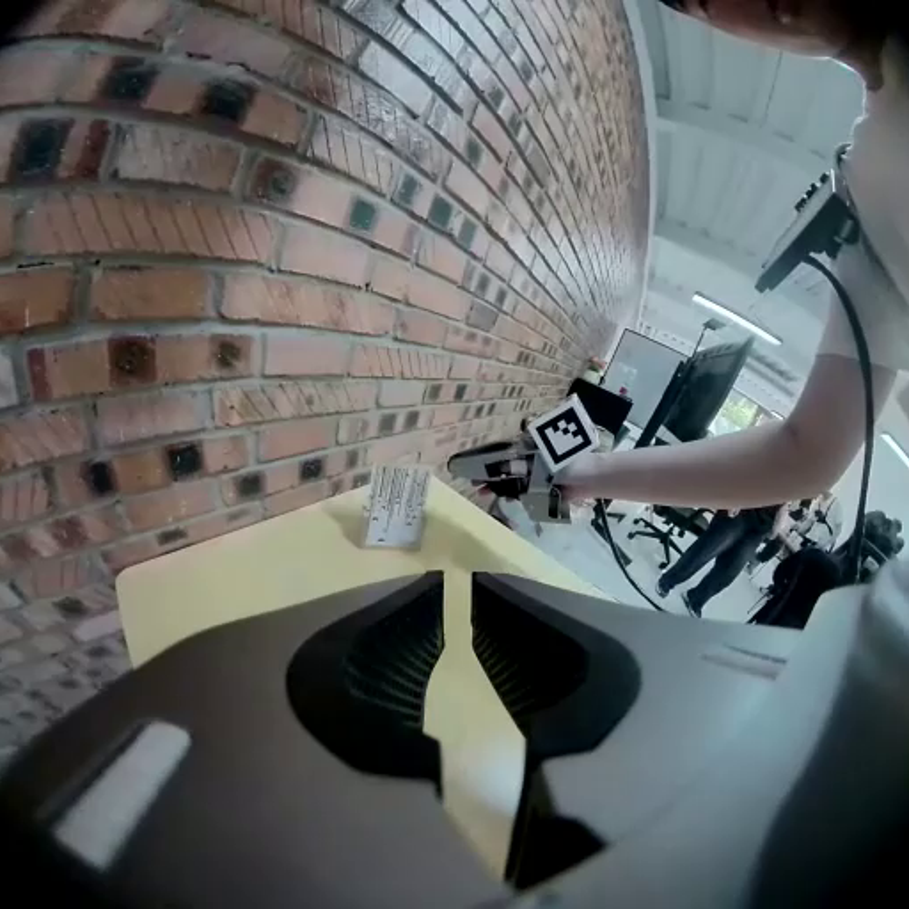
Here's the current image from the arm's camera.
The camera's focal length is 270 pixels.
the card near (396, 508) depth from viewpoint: 40 cm
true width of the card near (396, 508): 8 cm
